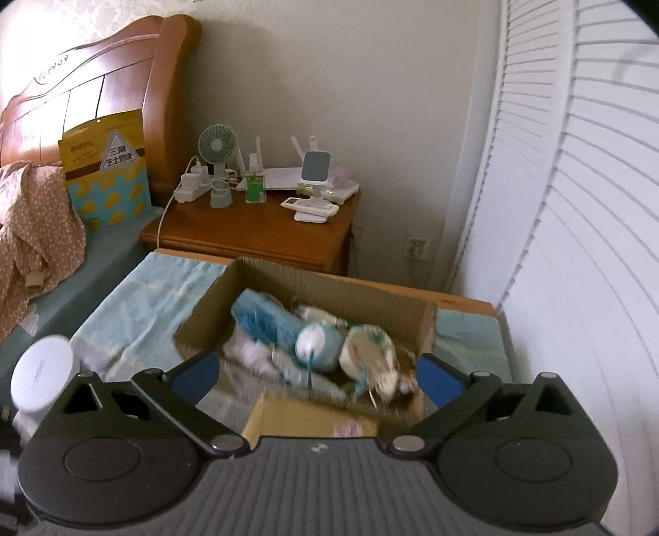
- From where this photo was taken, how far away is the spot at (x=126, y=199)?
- 708 millimetres.
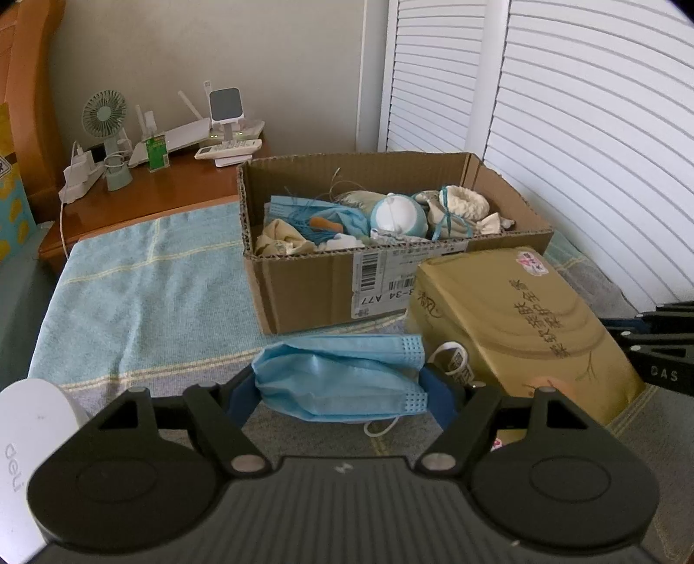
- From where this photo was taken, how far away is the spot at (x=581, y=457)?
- 48 millimetres.
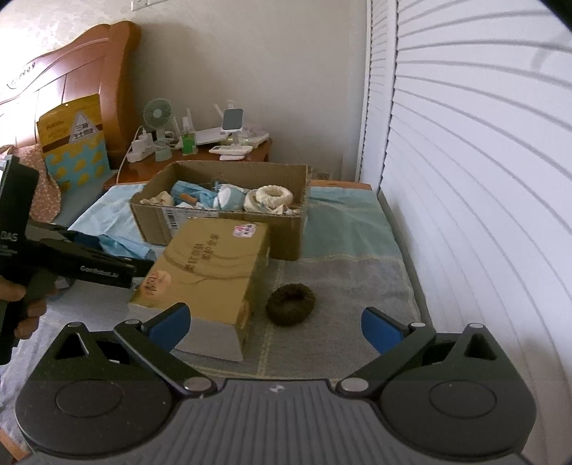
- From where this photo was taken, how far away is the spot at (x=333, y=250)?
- 317 millimetres.
